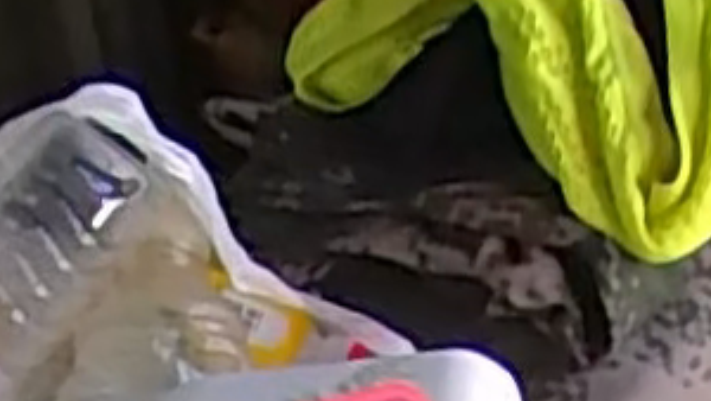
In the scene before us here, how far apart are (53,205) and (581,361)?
24.4cm

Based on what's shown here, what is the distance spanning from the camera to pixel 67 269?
26.76 inches

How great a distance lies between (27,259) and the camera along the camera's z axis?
0.687m

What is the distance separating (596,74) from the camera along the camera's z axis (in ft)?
2.469

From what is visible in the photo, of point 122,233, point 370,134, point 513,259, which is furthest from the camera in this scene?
point 370,134

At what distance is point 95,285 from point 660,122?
0.268m

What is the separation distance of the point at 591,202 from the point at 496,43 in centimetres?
8.6

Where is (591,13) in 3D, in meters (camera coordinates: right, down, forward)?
(0.109, -0.087, 0.759)

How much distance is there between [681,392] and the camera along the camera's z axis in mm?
725

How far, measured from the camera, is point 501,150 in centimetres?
77.9

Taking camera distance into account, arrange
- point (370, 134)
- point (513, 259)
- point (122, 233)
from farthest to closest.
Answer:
1. point (370, 134)
2. point (513, 259)
3. point (122, 233)

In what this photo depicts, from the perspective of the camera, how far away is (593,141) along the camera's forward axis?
29.44 inches

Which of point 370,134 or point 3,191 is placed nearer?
point 3,191

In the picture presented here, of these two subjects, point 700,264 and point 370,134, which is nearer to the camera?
point 700,264

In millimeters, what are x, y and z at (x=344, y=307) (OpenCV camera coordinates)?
(-5, 49, 753)

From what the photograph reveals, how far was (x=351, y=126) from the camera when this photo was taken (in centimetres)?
85.7

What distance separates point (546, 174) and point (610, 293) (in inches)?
3.03

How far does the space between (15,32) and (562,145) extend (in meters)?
0.583

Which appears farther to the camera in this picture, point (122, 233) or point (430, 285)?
point (430, 285)

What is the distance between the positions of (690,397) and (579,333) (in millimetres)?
60

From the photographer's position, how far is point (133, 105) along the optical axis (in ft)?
2.385

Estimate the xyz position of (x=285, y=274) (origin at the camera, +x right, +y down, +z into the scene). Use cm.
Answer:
(-3.4, 3.6, 79.8)

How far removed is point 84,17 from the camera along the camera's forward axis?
1.222 metres
